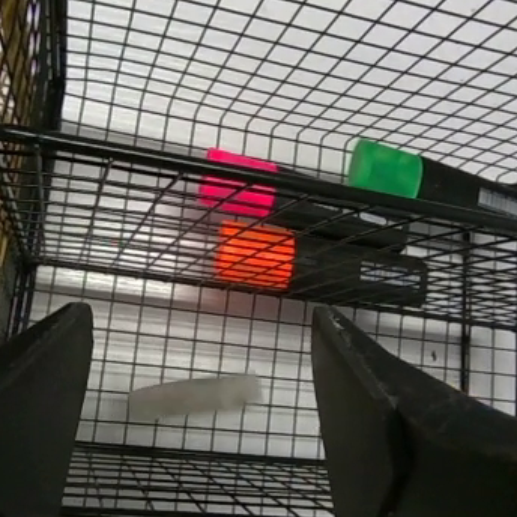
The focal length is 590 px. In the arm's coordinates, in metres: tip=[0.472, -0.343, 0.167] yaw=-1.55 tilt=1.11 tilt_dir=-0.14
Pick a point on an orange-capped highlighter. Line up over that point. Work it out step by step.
Orange-capped highlighter: pixel (289, 269)
Spot straight below the gripper: (120, 345)
Gap right in the picture ≈ 0.065 m
Gap up in the picture ≈ 0.032 m
Picture right, in the arm's axes = (cos(yaw), sin(yaw)) = (cos(-1.55), sin(-1.55)) = (0.021, -1.000)
Picture up, in the arm's axes = (-sin(yaw), cos(yaw)) = (1.000, 0.021)
Move = gap right · picture right + gap up · picture up = 0.065 · (0.021, -1.000) + 0.032 · (1.000, 0.021) = (0.033, -0.064) m
Target = tip + move = (0.472, -0.343) + (0.033, -0.064) = (0.505, -0.407) m
Length of the move = √(0.033² + (-0.064)²) = 0.072 m
Lined up to begin with (within 0.02 m)? 0.072 ≥ 0.02, so no
